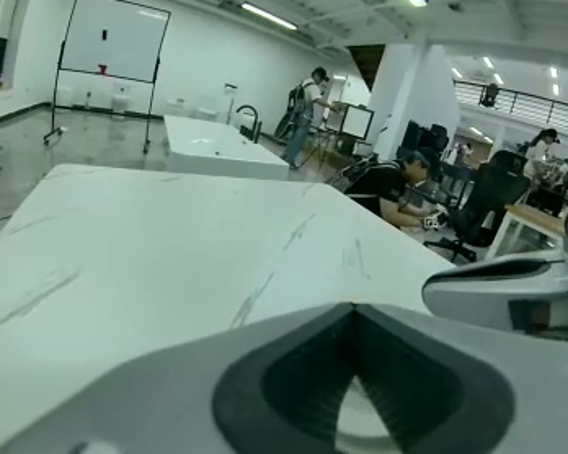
(1) closer one? the point at [405, 276] / the point at [335, 10]
Tell me briefly.
Solution: the point at [405, 276]
(2) how far the point at [350, 245] from the point at [335, 10]
Report lengths in feet. No need to be exact. Tell me briefly.
Solution: roughly 16 ft
(3) What's the distance from my viewpoint to the point at [454, 245] (feet)? No need to be exact. Tell me briefly.
Solution: It's roughly 7 ft from the lens.
(4) Say whether the point at [217, 330] sits closer to the lens than the point at [480, 31] does.
Solution: yes
